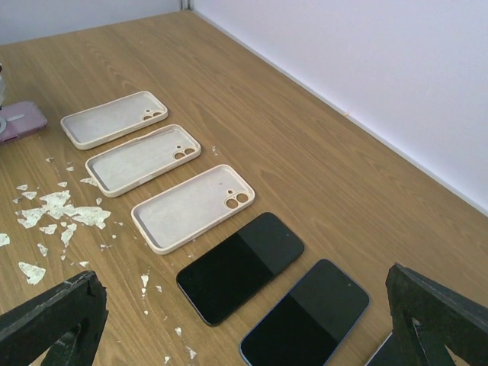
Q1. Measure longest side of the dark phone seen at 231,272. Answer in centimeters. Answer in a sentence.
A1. Tip to tip, the dark phone seen at 231,272 measures about 14.7 cm.

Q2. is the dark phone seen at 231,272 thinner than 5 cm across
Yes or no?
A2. No.

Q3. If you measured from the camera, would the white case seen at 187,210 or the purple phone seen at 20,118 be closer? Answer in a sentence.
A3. For the white case seen at 187,210 versus the purple phone seen at 20,118, closer to the camera is the white case.

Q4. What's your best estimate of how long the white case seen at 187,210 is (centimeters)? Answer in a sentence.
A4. Judging from the image, the white case seen at 187,210 is about 15.3 cm long.

